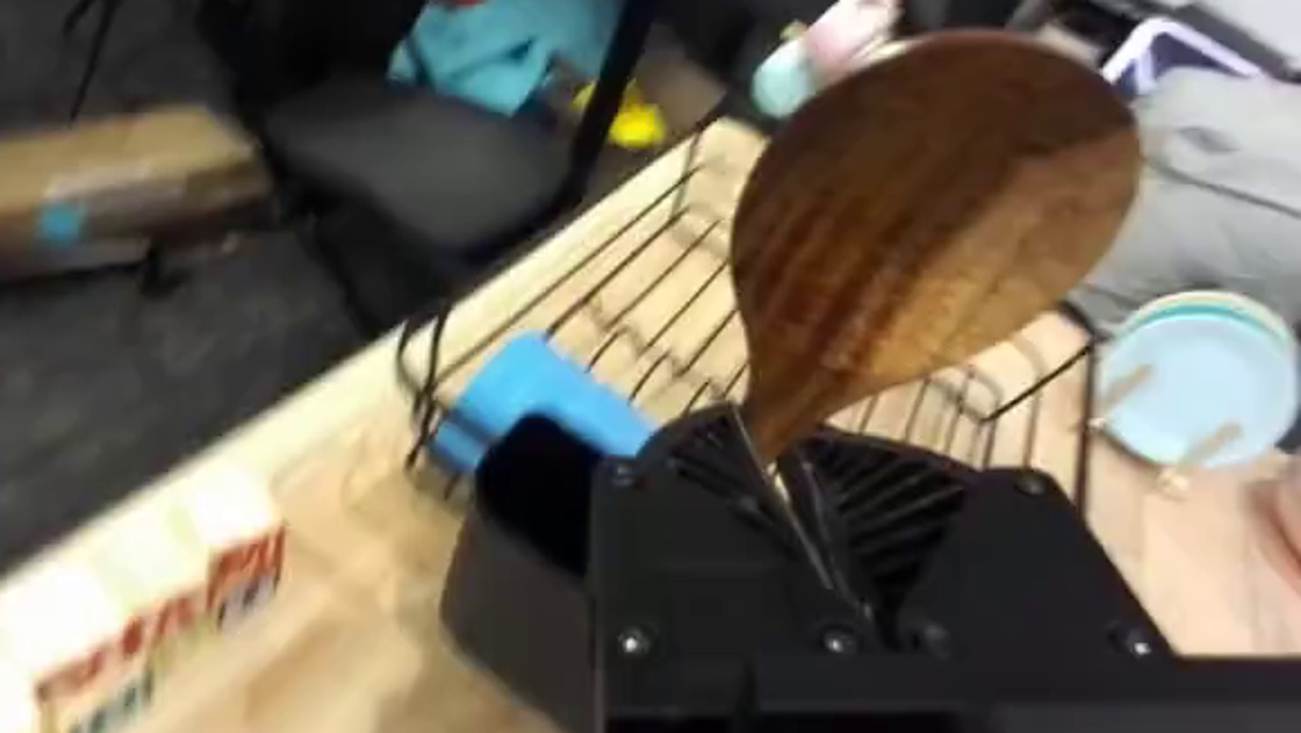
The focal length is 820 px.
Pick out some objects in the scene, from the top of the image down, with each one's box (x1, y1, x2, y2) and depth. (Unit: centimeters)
- yellow object: [573, 81, 665, 148]; 181.1 cm
- black wire dish rack: [395, 121, 1097, 513]; 56.3 cm
- light blue plate: [1099, 306, 1299, 468]; 56.9 cm

